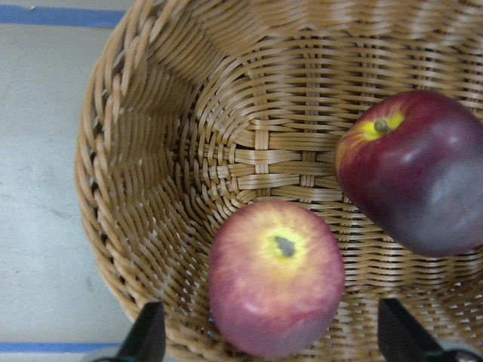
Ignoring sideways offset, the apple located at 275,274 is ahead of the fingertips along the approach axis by 0.5 centimetres.
